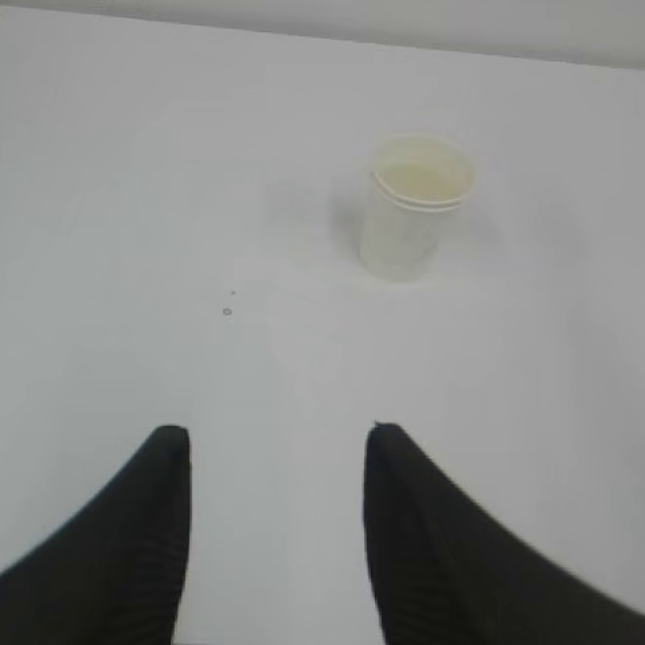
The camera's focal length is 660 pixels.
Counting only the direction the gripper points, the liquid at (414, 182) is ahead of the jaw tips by 373 millimeters.
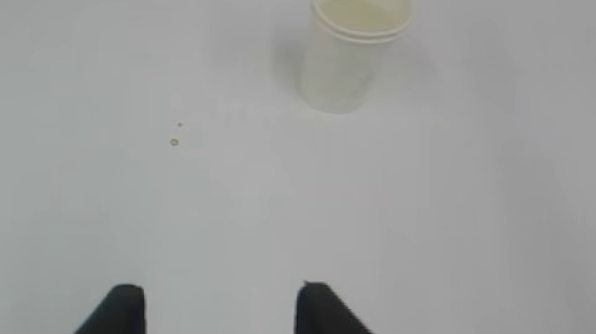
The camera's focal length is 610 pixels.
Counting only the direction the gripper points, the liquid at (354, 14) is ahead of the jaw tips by 371 millimeters.
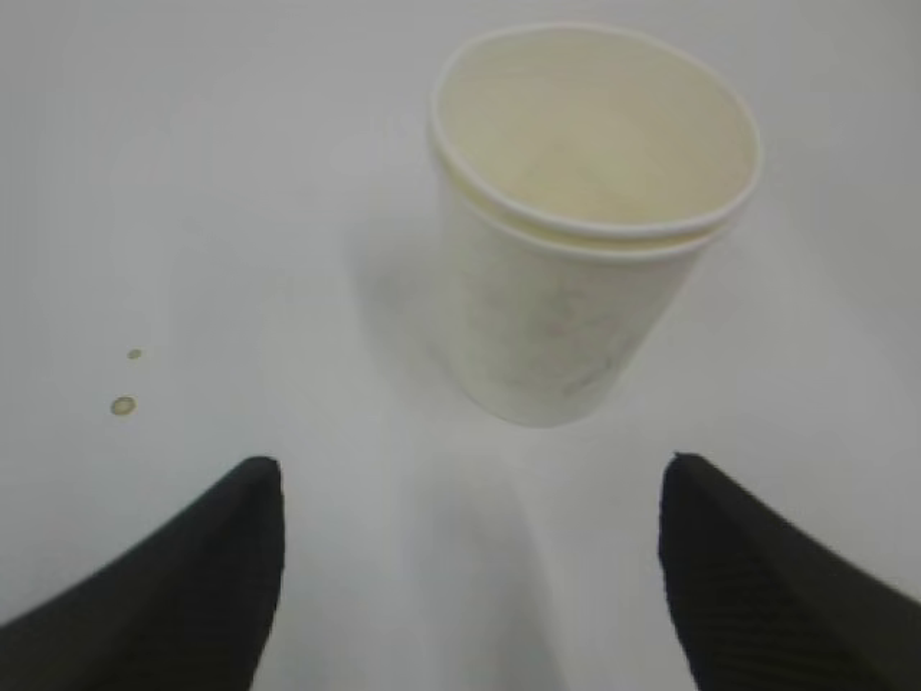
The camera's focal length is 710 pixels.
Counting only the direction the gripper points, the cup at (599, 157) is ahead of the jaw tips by 99 millimeters.
